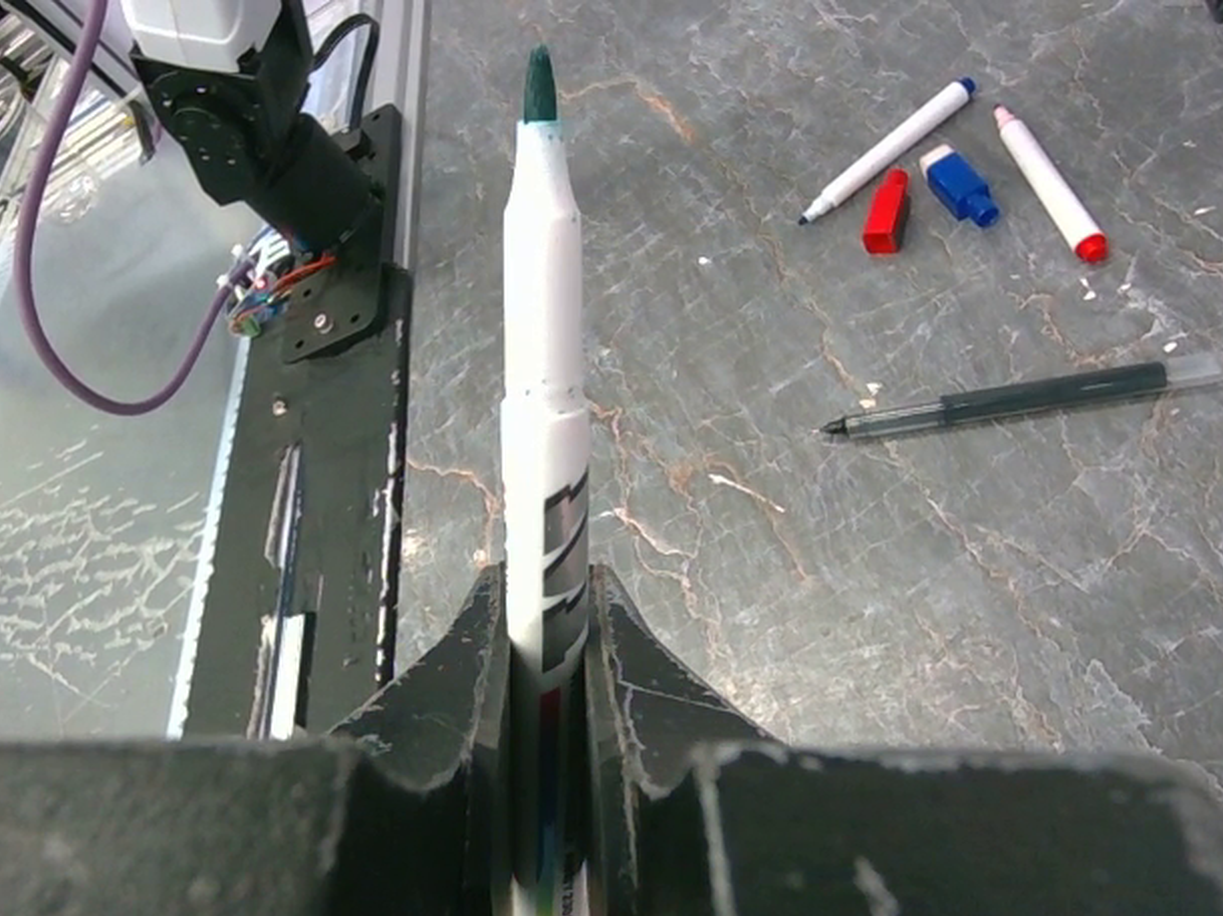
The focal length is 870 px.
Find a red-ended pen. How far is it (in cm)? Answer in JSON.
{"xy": [1047, 183], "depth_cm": 30.6}
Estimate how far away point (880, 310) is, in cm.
32.6
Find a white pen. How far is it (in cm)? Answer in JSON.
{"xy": [541, 342], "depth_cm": 9.2}
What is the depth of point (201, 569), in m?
0.45
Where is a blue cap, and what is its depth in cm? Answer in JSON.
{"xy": [962, 189], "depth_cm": 31.8}
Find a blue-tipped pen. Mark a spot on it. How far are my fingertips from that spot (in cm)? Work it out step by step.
Where the fingertips would meet: pixel (552, 582), depth ≈ 15.0 cm
Blue-tipped pen: pixel (890, 151), depth ≈ 35.0 cm
Forward = object depth - fingertip depth = 35.0 - 15.0 = 20.0 cm
Right of the fingertips ≈ 13.5 cm
Down from the fingertips ≈ -15.2 cm
Distance = √(forward² + right² + down²) = √(20.0² + 13.5² + (-15.2)²) = 28.5 cm
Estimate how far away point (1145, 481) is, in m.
0.26
